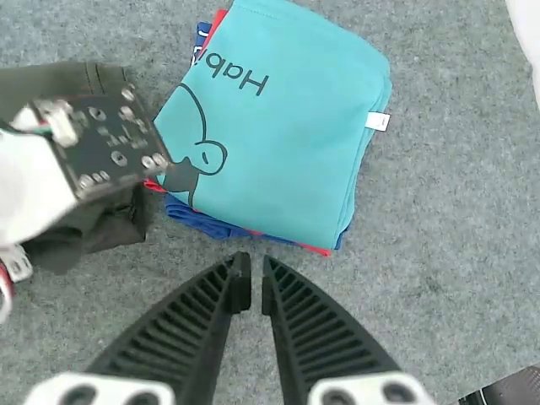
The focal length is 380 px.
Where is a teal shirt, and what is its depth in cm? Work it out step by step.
Pixel: (287, 126)
Edge pixels: (175, 90), (361, 161)
Size in the image = √((361 − 175)² + (161 − 90)²) = 199 px
True size ≈ 13.5 cm
Depth = focal length × true size ÷ size in the image = 380 × 13.5 ÷ 199 = 25.8 cm
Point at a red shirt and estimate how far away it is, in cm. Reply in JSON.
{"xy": [216, 24], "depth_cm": 29.1}
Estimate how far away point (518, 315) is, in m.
0.361
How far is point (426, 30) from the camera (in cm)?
38.3
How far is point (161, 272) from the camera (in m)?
0.284
